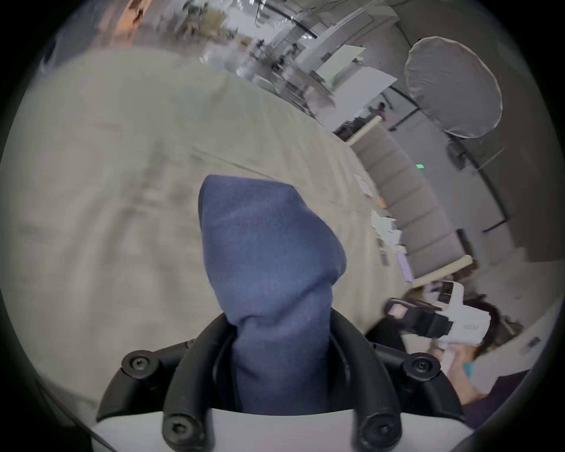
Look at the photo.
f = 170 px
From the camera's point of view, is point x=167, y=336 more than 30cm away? No.
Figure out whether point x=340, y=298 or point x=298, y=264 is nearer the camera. Point x=298, y=264.
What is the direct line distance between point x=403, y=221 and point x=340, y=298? About 84.6cm.
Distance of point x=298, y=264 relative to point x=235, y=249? About 3.0cm.
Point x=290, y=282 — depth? About 7.1cm.
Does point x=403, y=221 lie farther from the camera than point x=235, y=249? Yes.
